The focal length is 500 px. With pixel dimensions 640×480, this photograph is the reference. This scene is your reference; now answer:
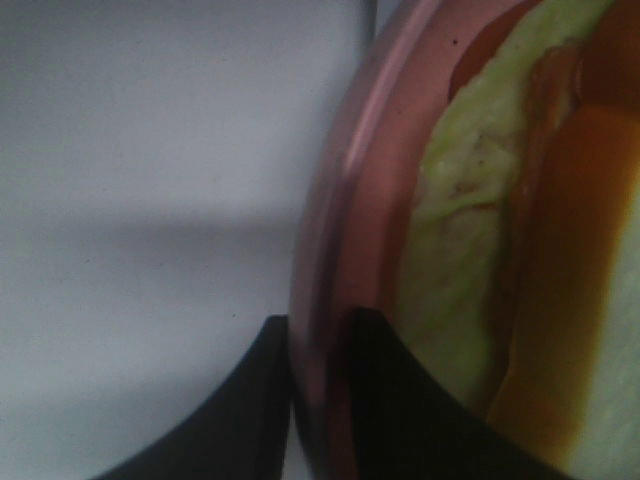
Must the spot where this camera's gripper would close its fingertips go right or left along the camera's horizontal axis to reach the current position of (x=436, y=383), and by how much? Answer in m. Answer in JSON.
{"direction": "right", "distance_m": 0.020}

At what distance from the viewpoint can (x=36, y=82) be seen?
0.155 metres

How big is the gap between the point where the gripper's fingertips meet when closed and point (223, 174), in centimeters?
8.2

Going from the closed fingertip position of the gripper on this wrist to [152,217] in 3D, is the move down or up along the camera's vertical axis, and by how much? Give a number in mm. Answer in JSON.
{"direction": "up", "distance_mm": 33}

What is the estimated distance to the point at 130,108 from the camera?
0.541 ft

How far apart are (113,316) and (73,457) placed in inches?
1.97

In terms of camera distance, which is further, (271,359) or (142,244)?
(142,244)

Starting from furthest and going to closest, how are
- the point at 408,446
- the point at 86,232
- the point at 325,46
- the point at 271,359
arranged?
the point at 325,46
the point at 86,232
the point at 271,359
the point at 408,446

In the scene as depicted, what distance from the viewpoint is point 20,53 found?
153 mm

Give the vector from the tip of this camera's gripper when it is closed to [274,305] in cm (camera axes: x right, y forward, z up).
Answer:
(-1.8, 7.0, -0.1)

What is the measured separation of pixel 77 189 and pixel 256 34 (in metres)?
0.080

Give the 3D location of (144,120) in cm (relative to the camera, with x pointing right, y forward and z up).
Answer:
(-5.8, 16.7, 3.3)

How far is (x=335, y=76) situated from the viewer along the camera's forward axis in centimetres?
18.8

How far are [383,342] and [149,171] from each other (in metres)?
0.107

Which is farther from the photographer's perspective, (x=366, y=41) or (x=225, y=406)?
(x=366, y=41)

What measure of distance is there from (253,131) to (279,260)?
4.9 cm

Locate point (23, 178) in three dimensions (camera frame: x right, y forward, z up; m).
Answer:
(-0.092, 0.157, 0.013)

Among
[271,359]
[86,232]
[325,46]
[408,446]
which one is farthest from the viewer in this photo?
[325,46]

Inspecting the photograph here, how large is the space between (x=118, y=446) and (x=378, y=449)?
0.423 feet

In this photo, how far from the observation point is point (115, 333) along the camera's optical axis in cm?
17.1

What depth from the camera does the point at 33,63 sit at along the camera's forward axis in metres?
0.154

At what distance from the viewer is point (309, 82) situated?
0.605ft

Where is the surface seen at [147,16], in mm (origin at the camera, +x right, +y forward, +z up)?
(-56, 164, 67)

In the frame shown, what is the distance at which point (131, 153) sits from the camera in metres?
0.166

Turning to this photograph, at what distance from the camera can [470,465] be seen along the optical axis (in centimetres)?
6.2

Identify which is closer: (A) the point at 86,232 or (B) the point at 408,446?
(B) the point at 408,446
